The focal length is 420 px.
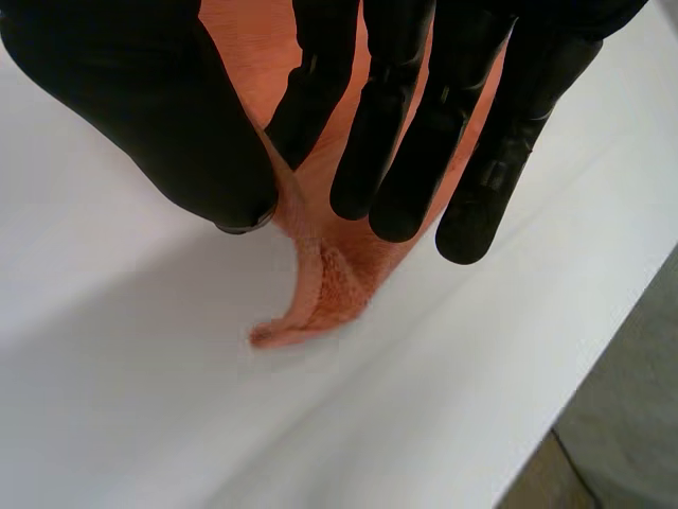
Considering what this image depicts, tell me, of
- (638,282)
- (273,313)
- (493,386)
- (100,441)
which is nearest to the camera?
(100,441)

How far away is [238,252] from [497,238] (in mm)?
200

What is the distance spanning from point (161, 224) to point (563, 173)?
33.8cm

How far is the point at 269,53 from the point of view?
26.4 centimetres

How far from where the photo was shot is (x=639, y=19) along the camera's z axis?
0.516 metres

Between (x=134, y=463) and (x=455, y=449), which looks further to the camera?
(x=455, y=449)

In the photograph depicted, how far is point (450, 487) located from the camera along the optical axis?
0.263 meters

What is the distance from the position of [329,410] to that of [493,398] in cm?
12.4

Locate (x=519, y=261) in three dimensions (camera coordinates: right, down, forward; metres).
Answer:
(0.144, 0.008, 0.325)

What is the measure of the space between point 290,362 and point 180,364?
59 millimetres

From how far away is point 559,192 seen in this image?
36.4 centimetres

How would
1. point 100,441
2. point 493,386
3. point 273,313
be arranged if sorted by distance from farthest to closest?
point 493,386 > point 273,313 > point 100,441

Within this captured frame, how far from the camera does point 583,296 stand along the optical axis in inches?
13.76

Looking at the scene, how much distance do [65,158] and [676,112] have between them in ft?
2.076

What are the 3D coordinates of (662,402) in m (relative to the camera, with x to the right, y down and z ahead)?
(0.676, 0.313, 0.854)

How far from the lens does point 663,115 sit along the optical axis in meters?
0.484

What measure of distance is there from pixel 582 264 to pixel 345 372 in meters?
0.241

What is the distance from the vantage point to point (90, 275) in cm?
19.9

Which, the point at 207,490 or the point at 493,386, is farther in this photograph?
the point at 493,386

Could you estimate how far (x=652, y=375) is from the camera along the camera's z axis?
0.839 meters

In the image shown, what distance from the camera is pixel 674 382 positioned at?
32.05 inches

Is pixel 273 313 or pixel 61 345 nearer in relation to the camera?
pixel 61 345

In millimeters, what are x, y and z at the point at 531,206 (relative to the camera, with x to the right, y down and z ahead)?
(162, -37, 345)
